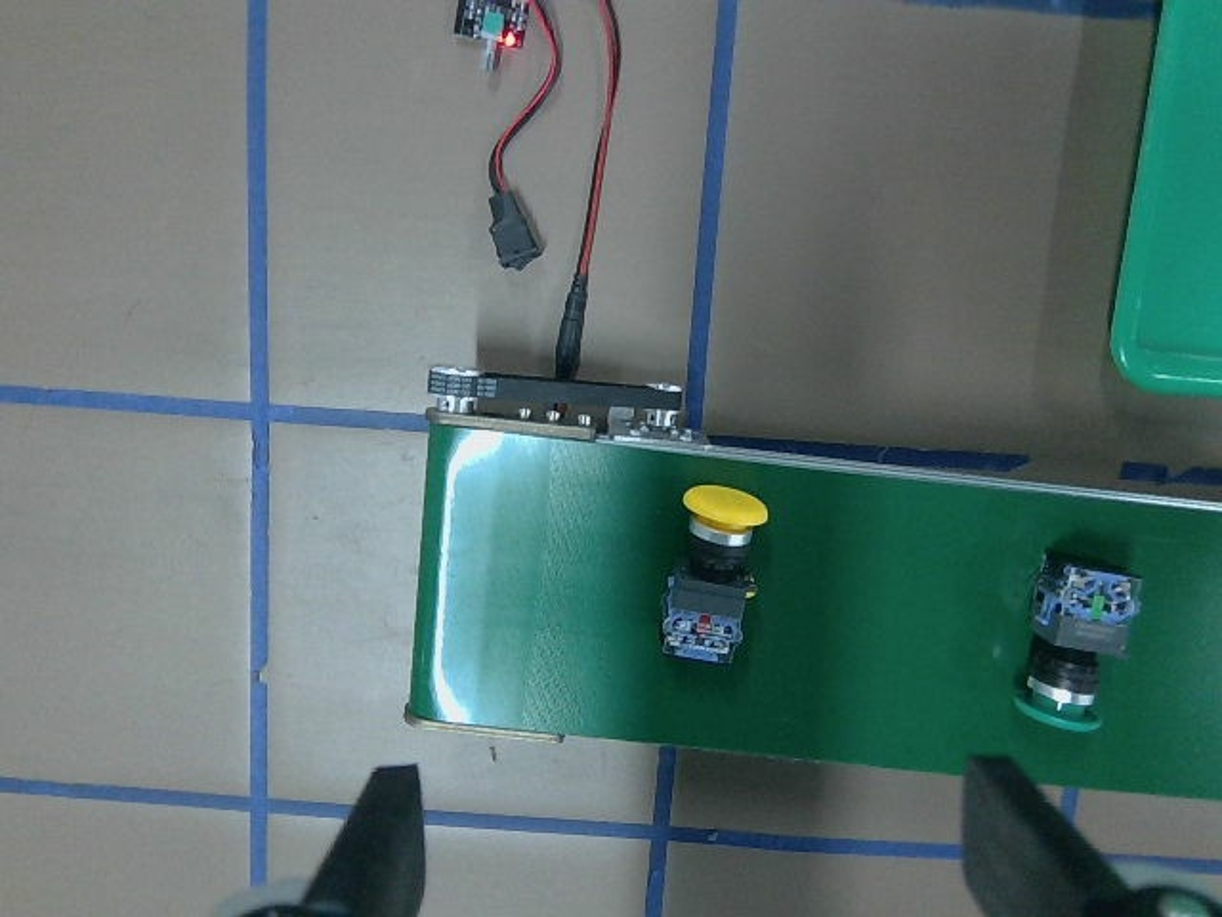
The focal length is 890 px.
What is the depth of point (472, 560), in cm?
42.4
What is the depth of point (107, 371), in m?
0.484
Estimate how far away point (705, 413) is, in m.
0.485
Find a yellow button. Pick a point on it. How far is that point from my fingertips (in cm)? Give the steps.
Where the fingertips would meet: at (684, 779), depth ~ 16.0 cm
Yellow button: at (722, 507), depth ~ 40.6 cm
Ahead = object depth - fingertip depth = 40.6 - 16.0 = 24.6 cm
Right of the fingertips ~ 3.6 cm
Down from the fingertips ~ -3.7 cm
Distance = sqrt(ahead**2 + right**2 + down**2) = sqrt(24.6**2 + 3.6**2 + (-3.7)**2) = 25.1 cm
